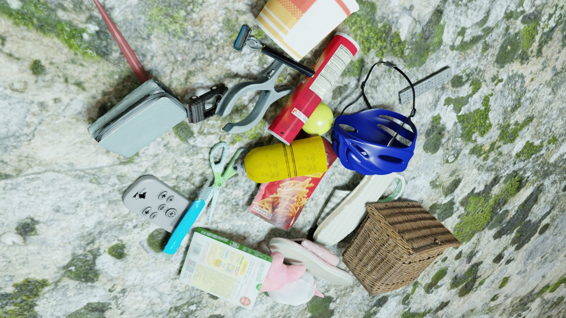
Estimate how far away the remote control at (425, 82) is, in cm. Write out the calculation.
Edges: (399, 99), (452, 70)
True size parallel to the image plane ≈ 13.3 cm
Size in the image = √((452 − 399)² + (99 − 70)²) = 60 px
Focal length ≈ 410 px
Depth = focal length × true size ÷ size in the image = 410 × 13.3 ÷ 60 = 90.9 cm
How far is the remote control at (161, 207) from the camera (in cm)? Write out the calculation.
Edges: (130, 185), (181, 219)
True size parallel to the image plane ≈ 11.5 cm
Size in the image = √((181 − 130)² + (219 − 185)²) = 61 px
Depth = focal length × true size ÷ size in the image = 410 × 11.5 ÷ 61 = 77.3 cm
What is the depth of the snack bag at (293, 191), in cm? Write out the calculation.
Edges: (323, 138), (268, 222)
True size parallel to the image plane ≈ 21.2 cm
Size in the image = √((323 − 268)² + (222 − 138)²) = 100 px
Depth = focal length × true size ÷ size in the image = 410 × 21.2 ÷ 100 = 86.9 cm
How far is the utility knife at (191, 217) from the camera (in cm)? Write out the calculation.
Edges: (210, 186), (165, 256)
True size parallel to the image plane ≈ 16.1 cm
Size in the image = √((210 − 165)² + (256 − 186)²) = 83 px
Depth = focal length × true size ÷ size in the image = 410 × 16.1 ÷ 83 = 79.5 cm
